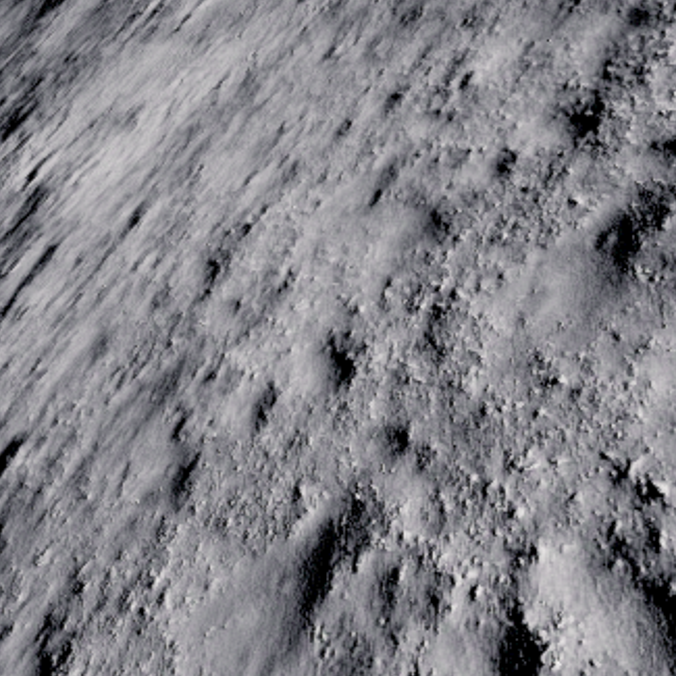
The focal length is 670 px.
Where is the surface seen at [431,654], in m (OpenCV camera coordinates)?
(0.67, 2.22, 4.62)

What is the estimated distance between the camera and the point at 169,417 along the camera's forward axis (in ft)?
27.9

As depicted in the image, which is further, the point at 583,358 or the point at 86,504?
the point at 86,504

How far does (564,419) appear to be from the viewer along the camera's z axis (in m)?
5.21

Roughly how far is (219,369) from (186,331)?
138 centimetres

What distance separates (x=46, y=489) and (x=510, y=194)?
688cm

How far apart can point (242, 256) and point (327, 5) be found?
9748mm

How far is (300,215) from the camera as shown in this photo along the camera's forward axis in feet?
33.3

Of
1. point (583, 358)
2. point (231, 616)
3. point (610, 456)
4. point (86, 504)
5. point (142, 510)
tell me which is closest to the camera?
point (610, 456)

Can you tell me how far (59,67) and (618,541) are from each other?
35650mm

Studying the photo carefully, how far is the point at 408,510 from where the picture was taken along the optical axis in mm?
5515

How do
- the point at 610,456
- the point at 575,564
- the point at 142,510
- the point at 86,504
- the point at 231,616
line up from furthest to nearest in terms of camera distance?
the point at 86,504 → the point at 142,510 → the point at 231,616 → the point at 610,456 → the point at 575,564

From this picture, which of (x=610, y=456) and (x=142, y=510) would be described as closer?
(x=610, y=456)

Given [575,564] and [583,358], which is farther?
[583,358]

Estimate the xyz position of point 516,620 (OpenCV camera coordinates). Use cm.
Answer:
(123, 192, 441)

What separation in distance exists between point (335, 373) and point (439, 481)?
6.84 feet

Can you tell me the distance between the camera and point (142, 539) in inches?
285

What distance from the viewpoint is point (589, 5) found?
951 centimetres

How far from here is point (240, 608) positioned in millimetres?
5882

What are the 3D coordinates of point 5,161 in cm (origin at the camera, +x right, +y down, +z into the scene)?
(-1172, -633, 2542)

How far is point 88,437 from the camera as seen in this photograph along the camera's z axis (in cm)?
926

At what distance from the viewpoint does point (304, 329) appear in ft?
26.6

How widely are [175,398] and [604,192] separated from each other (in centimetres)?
568
